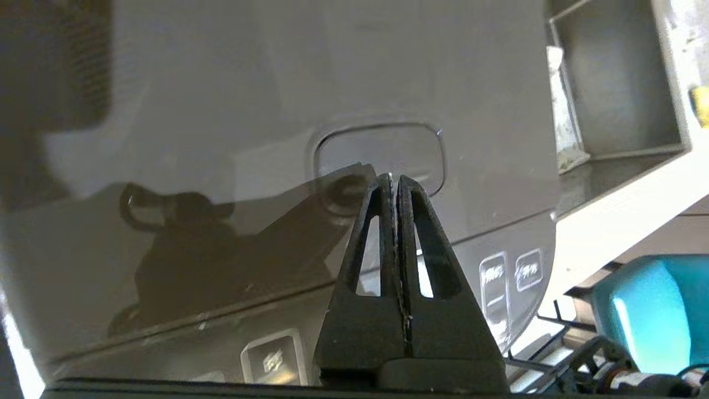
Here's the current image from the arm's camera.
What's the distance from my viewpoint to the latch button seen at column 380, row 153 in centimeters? About 15.9 centimeters
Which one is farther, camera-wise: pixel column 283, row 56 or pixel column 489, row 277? Pixel column 489, row 277
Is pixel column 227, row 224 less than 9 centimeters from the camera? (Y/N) N
